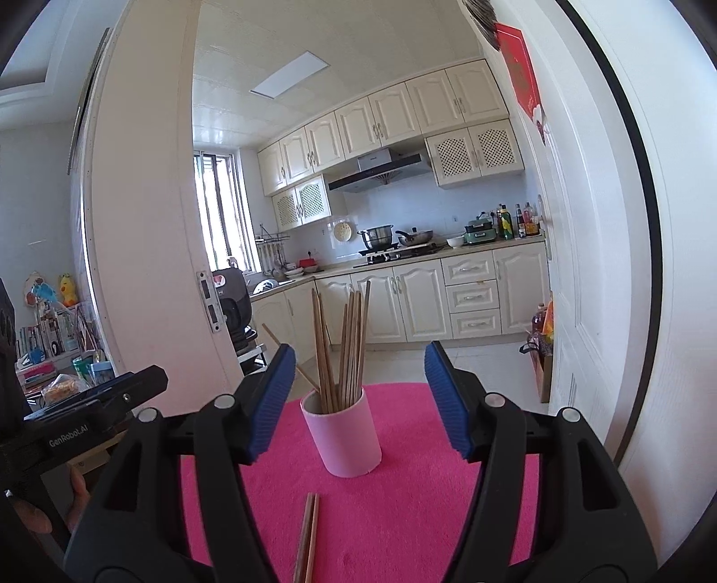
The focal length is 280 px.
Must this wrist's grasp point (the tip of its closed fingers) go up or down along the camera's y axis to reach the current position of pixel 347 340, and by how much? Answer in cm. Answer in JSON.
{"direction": "down", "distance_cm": 4.9}

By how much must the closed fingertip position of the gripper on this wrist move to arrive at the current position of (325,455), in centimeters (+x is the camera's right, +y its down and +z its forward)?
(-4.6, 18.8, 16.3)

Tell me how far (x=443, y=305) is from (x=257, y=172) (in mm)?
2467

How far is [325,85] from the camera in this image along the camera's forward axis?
74.91 inches

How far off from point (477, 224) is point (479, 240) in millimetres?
143

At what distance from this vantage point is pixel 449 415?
3.38 inches

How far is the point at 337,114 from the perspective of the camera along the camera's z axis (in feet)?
7.66

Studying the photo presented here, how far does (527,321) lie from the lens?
1.82 metres

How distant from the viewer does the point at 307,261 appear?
10.439 feet

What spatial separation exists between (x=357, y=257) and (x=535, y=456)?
274.8 cm

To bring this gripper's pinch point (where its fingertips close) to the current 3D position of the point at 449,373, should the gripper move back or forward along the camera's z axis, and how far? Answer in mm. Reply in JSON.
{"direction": "back", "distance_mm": 34}

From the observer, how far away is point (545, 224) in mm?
845

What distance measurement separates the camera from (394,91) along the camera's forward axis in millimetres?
2041

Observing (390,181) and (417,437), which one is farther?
(390,181)

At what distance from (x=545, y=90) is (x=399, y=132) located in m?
1.93

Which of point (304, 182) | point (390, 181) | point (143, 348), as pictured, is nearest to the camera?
point (143, 348)

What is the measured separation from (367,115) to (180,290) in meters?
2.31

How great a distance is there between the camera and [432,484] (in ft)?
0.80

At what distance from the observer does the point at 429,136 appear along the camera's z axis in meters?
2.10

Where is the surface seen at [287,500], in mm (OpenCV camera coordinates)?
(-92, 277, 249)

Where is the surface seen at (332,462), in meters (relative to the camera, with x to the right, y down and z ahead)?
(-0.036, 0.233, 0.288)

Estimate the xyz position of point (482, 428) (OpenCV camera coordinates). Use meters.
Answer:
(0.038, 0.047, 0.070)

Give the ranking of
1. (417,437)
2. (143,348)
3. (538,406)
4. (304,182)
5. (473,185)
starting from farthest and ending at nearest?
(304,182) → (473,185) → (538,406) → (143,348) → (417,437)

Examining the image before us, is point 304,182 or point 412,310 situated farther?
point 304,182

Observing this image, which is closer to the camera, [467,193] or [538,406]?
[538,406]

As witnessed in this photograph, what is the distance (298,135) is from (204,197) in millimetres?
1174

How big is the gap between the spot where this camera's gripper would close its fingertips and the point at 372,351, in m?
2.47
